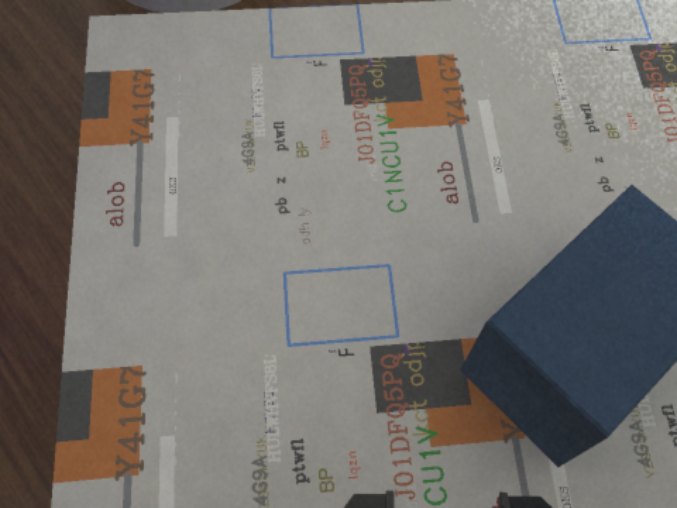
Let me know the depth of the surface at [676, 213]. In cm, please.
18
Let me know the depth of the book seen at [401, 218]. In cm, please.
18
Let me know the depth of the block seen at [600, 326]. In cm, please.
14
